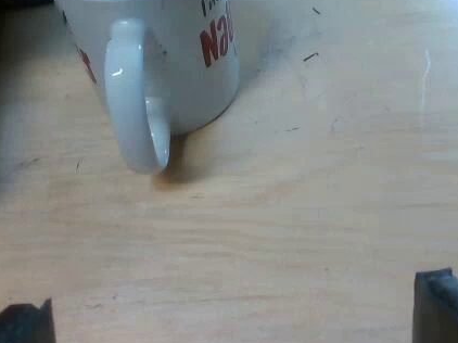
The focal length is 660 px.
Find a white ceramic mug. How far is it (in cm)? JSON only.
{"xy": [173, 45], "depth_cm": 29.8}
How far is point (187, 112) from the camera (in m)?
0.34
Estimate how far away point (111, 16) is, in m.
0.28
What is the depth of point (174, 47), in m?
0.30
